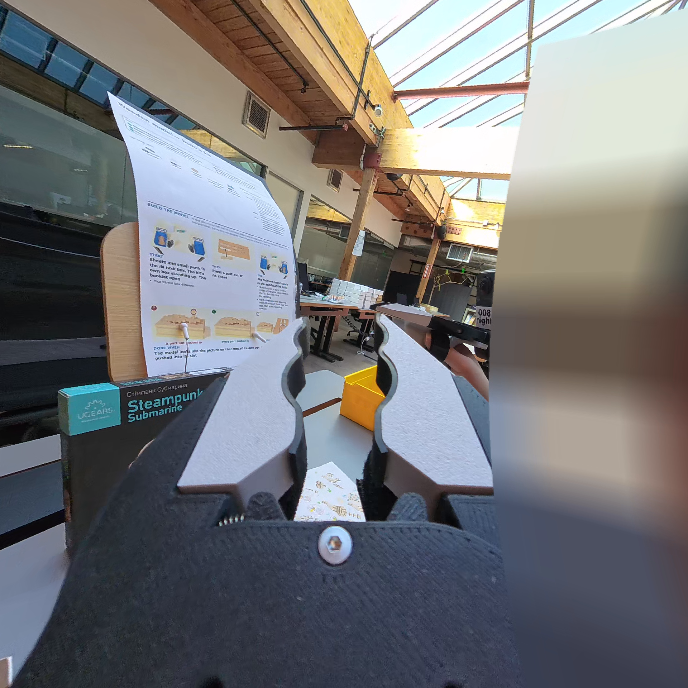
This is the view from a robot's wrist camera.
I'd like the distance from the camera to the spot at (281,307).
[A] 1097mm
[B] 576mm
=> B
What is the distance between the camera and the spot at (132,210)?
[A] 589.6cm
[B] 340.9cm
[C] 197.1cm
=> B
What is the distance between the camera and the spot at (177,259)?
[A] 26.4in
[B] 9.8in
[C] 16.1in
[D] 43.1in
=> C
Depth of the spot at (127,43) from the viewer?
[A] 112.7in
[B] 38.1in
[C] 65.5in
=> A
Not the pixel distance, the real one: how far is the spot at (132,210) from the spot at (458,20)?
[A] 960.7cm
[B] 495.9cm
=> B
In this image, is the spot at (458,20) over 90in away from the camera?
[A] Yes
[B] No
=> A
